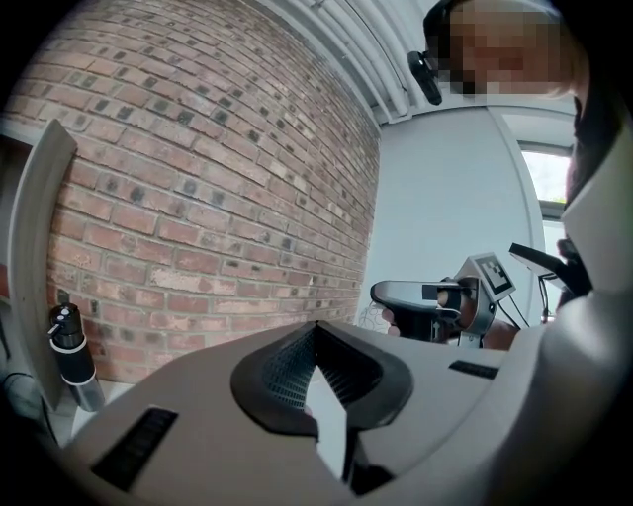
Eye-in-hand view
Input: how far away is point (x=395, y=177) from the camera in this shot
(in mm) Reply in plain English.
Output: The z-distance from the camera to point (x=395, y=177) is 1064 mm.
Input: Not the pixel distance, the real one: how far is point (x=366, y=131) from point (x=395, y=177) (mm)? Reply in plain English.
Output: Point (x=366, y=131) and point (x=395, y=177) sit about 432 mm from each other.
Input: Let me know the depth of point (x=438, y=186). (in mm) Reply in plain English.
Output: In this image, the depth of point (x=438, y=186) is roughly 867 mm.
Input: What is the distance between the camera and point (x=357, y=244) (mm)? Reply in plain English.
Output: Point (x=357, y=244) appears at a camera distance of 916 mm.
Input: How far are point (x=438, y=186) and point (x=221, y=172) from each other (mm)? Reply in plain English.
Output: Straight-line distance, point (x=438, y=186) to point (x=221, y=172): 1315 mm.
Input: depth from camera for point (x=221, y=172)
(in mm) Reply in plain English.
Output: Point (x=221, y=172) appears at a camera distance of 346 mm.
